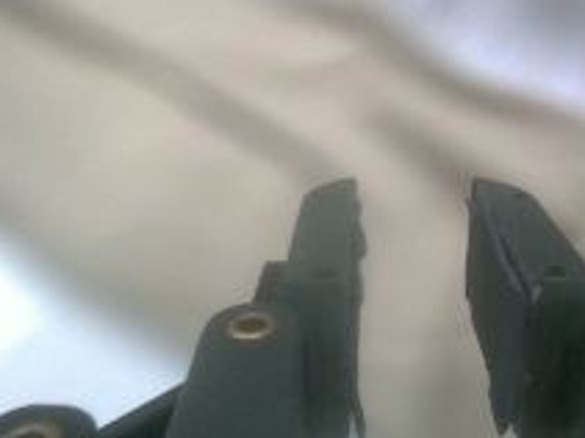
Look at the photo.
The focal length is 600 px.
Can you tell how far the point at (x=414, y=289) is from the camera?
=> about 16.2 cm
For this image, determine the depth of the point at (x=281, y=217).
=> about 15.8 cm
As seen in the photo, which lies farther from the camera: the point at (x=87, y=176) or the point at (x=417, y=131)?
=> the point at (x=417, y=131)
